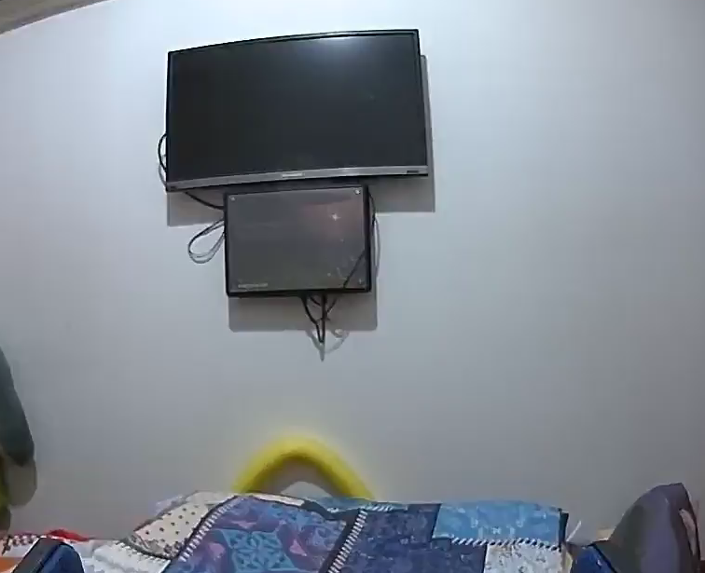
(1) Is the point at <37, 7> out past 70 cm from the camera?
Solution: Yep.
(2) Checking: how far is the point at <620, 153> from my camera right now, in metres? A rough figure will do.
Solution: 1.57
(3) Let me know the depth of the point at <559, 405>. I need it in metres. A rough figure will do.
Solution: 1.56
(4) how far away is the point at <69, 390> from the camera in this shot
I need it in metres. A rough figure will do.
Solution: 1.64
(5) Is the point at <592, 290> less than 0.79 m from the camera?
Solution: Nope.
